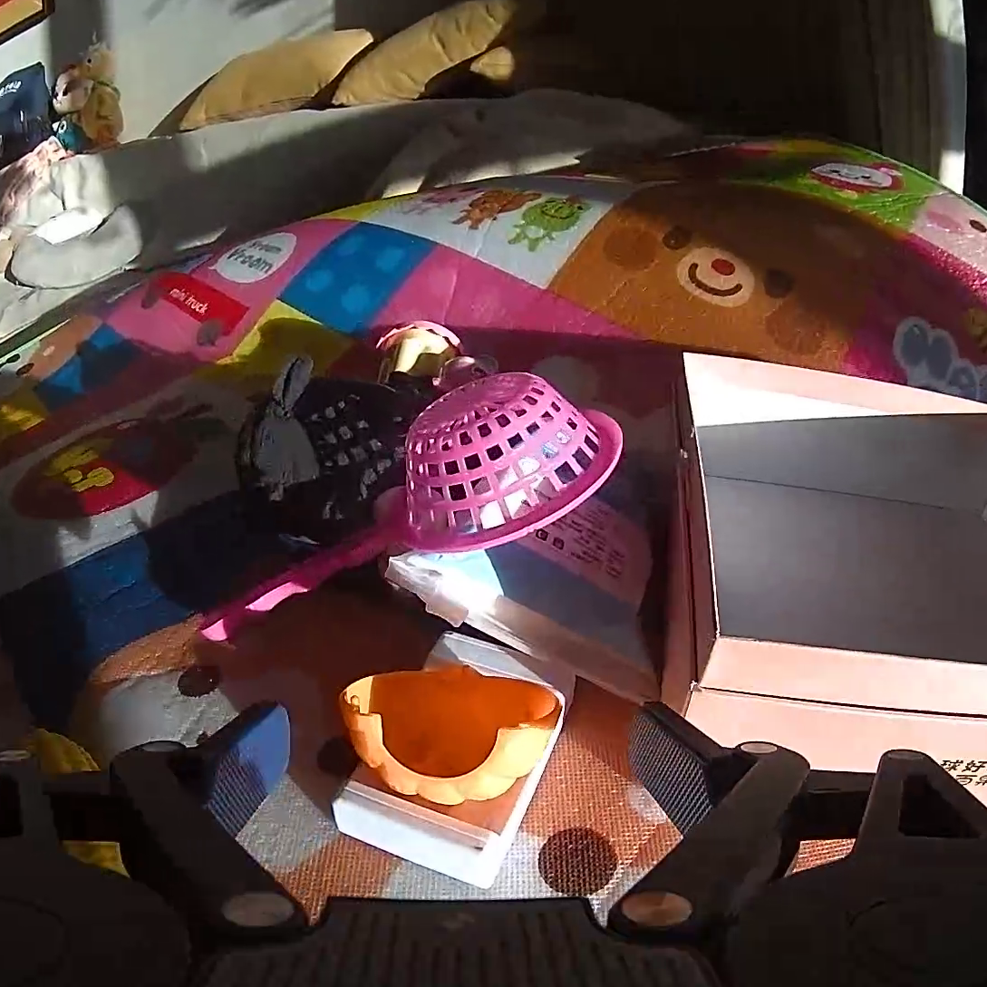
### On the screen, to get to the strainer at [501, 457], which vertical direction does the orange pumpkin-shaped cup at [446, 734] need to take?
Up

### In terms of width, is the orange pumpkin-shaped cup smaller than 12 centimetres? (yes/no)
Yes

